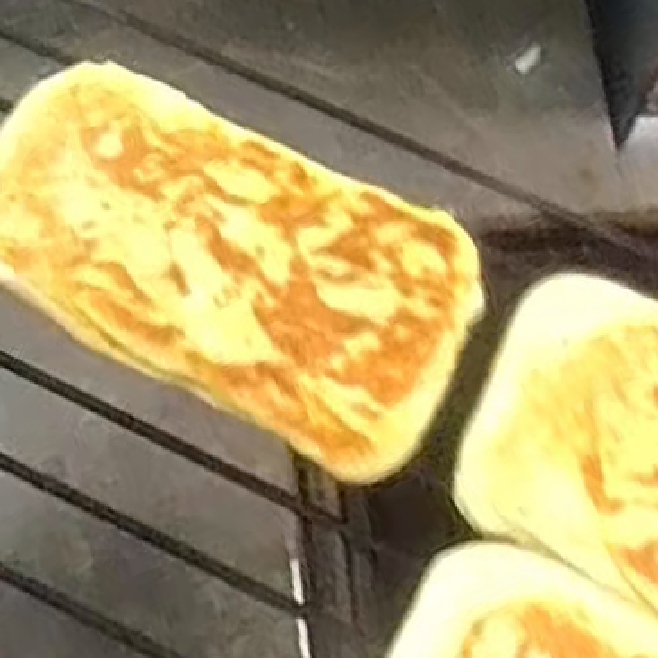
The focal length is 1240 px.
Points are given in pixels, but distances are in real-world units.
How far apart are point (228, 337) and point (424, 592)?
102 millimetres

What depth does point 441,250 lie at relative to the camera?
16.81 inches

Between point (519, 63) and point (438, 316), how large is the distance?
115.4 centimetres

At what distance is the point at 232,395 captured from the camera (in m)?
0.406

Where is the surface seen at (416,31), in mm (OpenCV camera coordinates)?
(111, -376, 1532)

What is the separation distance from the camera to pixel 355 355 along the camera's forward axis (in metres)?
0.412

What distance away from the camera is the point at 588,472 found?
0.408m

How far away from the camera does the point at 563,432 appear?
0.413 meters

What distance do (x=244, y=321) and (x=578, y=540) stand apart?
12.8 centimetres

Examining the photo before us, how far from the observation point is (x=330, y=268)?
0.420 meters

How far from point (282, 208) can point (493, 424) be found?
10.2cm

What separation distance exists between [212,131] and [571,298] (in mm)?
139

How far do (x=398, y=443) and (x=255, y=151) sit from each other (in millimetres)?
113

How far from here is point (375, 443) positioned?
0.407 metres

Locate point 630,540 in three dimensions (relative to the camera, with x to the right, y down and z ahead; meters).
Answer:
(0.095, 0.066, 0.404)

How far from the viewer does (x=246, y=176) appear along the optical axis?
0.429m

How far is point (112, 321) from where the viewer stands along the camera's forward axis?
0.411 m

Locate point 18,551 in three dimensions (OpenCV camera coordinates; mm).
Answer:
(-317, 224, 1291)
